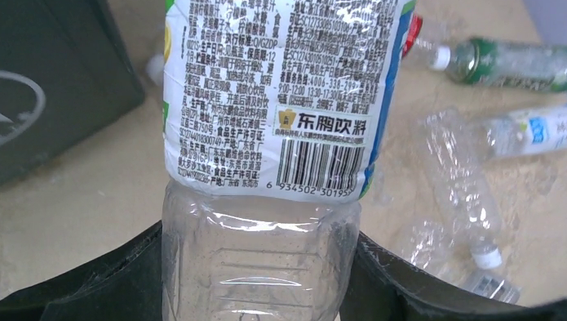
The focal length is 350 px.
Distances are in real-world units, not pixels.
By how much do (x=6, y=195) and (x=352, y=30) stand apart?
0.466m

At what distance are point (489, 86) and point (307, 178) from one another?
20.04 inches

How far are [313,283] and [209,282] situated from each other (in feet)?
0.103

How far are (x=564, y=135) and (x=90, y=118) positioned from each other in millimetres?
585

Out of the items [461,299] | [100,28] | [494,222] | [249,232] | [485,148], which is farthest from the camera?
[494,222]

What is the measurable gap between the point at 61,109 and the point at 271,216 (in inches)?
11.35

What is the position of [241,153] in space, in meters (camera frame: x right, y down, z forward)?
(-0.010, -0.002, 0.087)

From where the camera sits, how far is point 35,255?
389 mm

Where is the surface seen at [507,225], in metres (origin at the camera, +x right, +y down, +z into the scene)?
(0.318, 0.093, 0.501)

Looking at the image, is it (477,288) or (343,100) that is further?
(477,288)

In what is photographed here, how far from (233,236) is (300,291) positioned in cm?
2.8

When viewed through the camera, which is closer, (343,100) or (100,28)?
(343,100)

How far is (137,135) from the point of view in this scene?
43.1 cm

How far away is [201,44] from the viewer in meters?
0.080

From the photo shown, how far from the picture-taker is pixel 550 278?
1.637 ft

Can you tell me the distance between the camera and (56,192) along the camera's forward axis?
15.91 inches

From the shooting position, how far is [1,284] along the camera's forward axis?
378 mm

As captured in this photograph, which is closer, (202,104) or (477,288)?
(202,104)

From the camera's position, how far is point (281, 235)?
0.321ft

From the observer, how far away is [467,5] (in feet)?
1.801

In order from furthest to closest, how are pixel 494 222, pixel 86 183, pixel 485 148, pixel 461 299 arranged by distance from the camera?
1. pixel 494 222
2. pixel 485 148
3. pixel 86 183
4. pixel 461 299

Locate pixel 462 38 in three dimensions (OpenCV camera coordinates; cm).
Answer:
(26.9, -18.3, 53.7)

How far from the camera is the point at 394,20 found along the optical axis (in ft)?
0.266
